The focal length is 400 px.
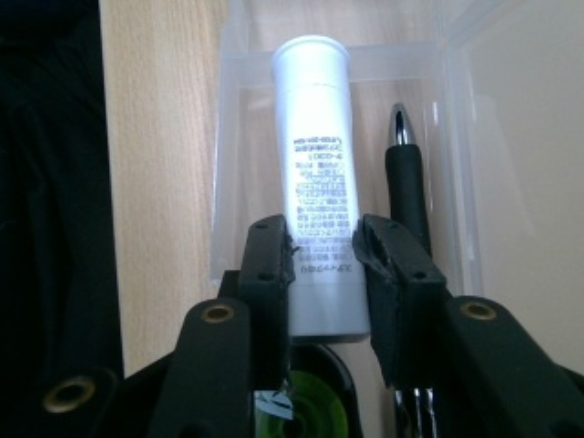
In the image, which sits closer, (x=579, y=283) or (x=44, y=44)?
(x=579, y=283)

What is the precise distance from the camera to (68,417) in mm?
51

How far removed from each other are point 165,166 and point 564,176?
13.9 centimetres

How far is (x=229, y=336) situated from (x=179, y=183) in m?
0.09

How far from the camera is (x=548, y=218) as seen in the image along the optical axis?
12.9 cm

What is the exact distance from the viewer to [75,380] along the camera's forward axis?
58 millimetres

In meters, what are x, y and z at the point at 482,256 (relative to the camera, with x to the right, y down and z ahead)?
(0.062, 0.012, 0.129)

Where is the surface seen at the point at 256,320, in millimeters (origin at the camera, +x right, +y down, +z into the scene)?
(-7, 19, 74)

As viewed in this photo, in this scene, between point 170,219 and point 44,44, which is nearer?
point 170,219

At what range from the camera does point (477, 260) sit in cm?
12.9

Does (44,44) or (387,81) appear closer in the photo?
(387,81)

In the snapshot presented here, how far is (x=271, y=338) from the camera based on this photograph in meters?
0.07

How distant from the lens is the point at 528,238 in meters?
0.13

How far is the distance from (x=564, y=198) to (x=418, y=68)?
0.218 ft

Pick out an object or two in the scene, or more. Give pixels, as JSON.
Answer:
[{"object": "white cylindrical plastic tube", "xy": [318, 165]}]

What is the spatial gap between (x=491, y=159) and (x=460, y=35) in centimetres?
4.9

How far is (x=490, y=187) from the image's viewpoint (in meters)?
0.13

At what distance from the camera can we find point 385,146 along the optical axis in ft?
0.46
